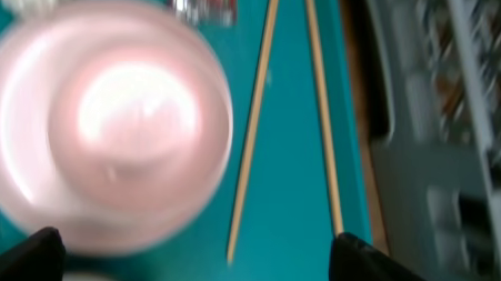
In which direction and by how much should the end effector translate sideways to align with the chopstick at (268, 33)?
A. right: 5.7 cm B. left: 5.7 cm
A
how far do the fingers have to go forward to get to the chopstick at (268, 33)
A. 22.8 cm B. 37.8 cm
A
